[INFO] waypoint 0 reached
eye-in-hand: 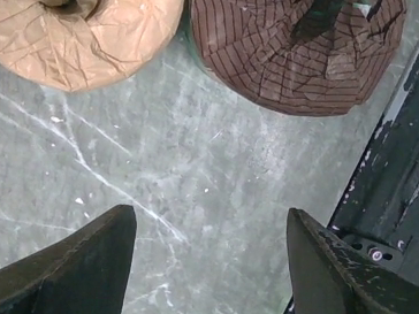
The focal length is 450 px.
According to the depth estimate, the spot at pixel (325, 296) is 9.8 centimeters from the camera.
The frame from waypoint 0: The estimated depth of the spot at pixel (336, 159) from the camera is 38.9 centimeters.
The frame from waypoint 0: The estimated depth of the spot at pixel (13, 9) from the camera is 21.9 centimeters.
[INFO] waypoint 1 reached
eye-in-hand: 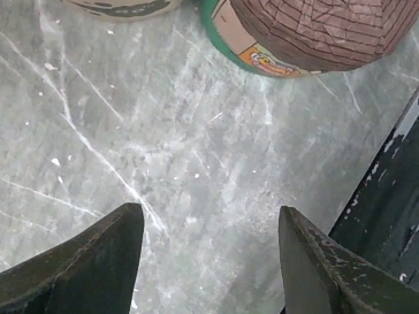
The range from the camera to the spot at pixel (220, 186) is 34.7 centimeters.
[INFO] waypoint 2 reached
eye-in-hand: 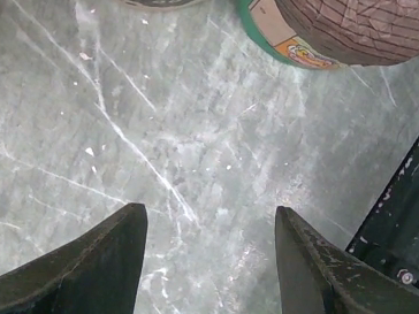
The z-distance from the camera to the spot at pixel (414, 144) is 35.5 centimeters.
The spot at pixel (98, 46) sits 32.2 centimeters from the camera.
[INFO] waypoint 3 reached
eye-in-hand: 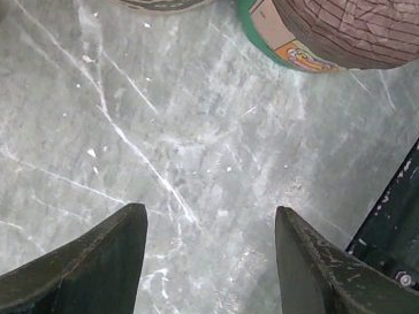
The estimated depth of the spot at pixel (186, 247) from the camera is 35.1 centimeters.
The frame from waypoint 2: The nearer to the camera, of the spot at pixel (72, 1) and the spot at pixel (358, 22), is the spot at pixel (358, 22).
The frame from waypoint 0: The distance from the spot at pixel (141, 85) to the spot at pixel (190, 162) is 7.3 centimeters.
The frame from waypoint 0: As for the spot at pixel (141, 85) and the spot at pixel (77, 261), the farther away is the spot at pixel (141, 85).
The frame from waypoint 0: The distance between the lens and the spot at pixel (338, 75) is 23.2 centimeters.
